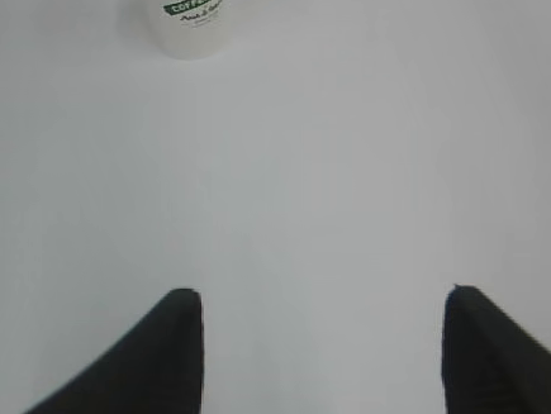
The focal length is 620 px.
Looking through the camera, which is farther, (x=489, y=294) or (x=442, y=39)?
(x=442, y=39)

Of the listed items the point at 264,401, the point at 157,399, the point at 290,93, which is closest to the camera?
the point at 157,399

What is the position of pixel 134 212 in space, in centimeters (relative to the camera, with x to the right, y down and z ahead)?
(-9.5, 0.3, 43.0)

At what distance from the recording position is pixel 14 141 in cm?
47.6

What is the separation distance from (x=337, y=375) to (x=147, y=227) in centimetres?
16.0

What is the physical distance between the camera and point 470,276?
379 mm

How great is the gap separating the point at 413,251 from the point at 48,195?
0.252 meters

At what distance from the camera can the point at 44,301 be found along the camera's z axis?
39.7cm

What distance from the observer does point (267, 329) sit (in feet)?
1.220

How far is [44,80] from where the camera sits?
0.512 metres

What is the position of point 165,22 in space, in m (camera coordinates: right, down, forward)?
(-0.085, -0.143, 0.479)

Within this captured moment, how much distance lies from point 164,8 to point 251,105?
9.6cm

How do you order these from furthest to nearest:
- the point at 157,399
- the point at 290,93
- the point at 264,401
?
the point at 290,93 → the point at 264,401 → the point at 157,399

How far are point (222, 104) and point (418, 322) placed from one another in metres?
0.225

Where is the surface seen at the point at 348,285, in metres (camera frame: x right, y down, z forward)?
(0.045, 0.048, 0.383)

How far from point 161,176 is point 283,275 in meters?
0.119

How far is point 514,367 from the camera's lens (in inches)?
3.43

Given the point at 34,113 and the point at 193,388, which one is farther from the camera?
the point at 34,113

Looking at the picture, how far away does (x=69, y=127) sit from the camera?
0.480 m

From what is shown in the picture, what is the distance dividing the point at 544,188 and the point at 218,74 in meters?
0.261

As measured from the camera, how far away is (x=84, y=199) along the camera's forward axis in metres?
0.439

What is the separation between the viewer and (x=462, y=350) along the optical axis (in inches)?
4.17

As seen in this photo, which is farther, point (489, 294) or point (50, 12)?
point (50, 12)
